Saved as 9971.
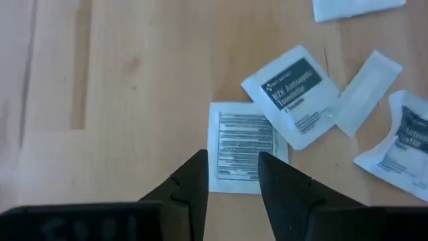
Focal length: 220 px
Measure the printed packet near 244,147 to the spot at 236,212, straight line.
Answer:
0.039 meters
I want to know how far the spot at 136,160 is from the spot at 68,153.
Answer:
0.047 meters
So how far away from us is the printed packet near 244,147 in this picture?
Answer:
0.136 meters
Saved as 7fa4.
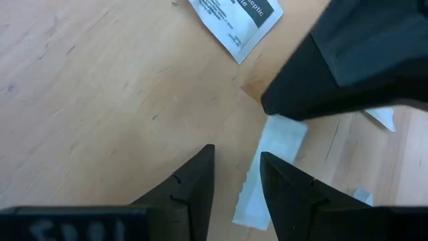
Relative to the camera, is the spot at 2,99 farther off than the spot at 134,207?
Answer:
Yep
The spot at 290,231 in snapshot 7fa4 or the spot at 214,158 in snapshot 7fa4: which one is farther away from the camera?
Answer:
The spot at 214,158 in snapshot 7fa4
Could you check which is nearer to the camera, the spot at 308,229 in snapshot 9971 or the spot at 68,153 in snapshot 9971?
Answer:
The spot at 308,229 in snapshot 9971
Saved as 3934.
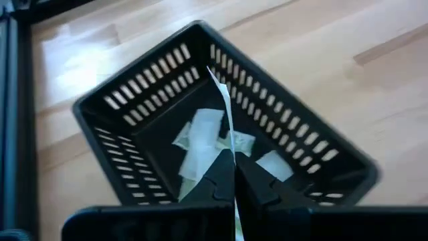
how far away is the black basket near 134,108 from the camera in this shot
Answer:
0.176 meters
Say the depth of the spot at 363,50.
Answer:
0.198 meters
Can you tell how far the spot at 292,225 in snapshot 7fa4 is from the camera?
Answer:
0.072 meters
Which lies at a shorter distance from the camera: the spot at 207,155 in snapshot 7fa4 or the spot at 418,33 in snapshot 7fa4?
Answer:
The spot at 418,33 in snapshot 7fa4
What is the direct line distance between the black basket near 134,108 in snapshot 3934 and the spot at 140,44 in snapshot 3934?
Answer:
0.100 meters
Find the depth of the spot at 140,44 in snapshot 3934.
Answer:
0.239 meters
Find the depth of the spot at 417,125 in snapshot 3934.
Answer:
0.164 meters
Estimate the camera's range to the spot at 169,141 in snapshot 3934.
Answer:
0.182 meters
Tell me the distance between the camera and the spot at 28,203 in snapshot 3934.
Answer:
0.170 meters
